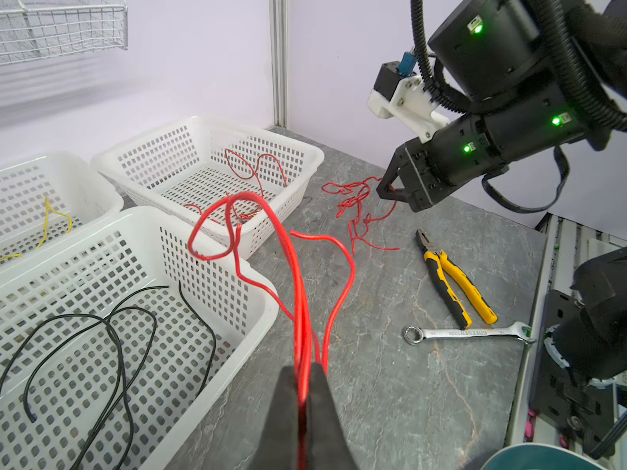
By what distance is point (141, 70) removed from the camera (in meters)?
0.503

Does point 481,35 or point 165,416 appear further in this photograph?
point 165,416

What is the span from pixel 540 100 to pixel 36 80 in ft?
2.150

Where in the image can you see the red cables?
(301, 310)

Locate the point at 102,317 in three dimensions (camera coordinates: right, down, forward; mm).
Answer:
(-286, 103, 338)

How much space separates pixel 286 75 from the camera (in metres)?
0.766

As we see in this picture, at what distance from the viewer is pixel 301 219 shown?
20.19 inches

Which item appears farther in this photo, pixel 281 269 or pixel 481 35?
pixel 281 269

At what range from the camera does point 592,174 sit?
511 mm

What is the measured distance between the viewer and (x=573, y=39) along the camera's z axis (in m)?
0.173

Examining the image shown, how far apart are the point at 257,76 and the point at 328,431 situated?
2.719ft

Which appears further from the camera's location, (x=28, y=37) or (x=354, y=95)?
(x=354, y=95)

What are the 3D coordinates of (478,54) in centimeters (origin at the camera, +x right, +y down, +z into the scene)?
(11.1, -11.5, 18.5)

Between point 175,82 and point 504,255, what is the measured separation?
0.732 m

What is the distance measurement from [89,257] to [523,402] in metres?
0.543

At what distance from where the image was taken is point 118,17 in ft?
1.051

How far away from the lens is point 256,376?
313 mm

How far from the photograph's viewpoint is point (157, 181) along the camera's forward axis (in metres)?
0.533
